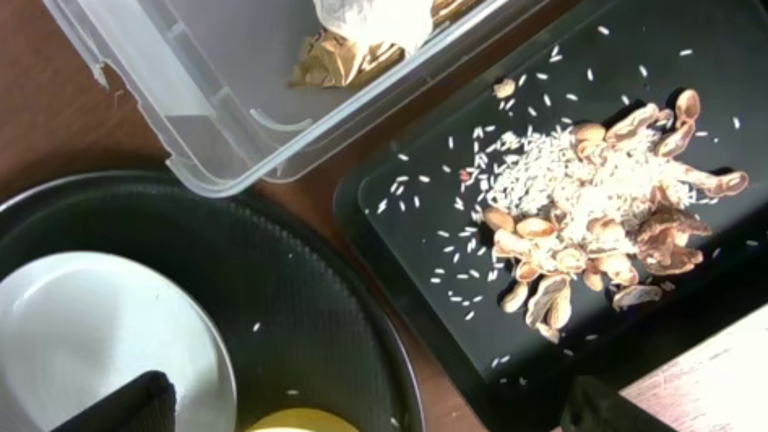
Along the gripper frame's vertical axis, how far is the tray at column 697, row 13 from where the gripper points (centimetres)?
Move 4.8 cm up.
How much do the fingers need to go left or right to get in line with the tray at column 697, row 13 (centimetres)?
Maybe 18.6 cm right.
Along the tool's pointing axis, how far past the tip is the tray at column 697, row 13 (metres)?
Something like 0.243 m.
